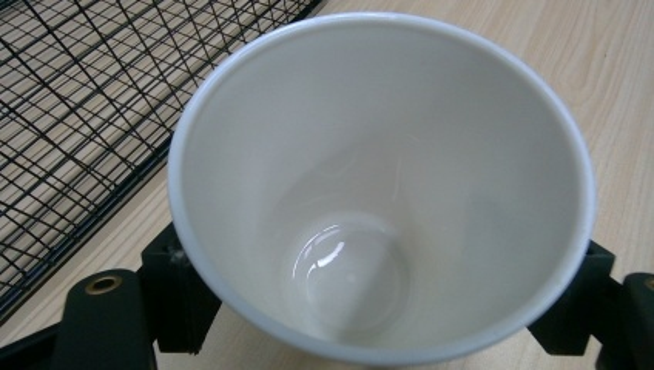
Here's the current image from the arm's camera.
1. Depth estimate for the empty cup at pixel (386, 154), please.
Estimated at 9 centimeters.
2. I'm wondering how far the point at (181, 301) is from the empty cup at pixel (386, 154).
Roughly 6 centimeters in a straight line.
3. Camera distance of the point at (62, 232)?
About 15 centimeters.
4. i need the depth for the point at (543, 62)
The camera is 21 centimeters from the point at (543, 62).
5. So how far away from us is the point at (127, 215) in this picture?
The camera is 17 centimeters from the point at (127, 215).
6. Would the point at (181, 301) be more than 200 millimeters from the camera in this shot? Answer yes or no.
no
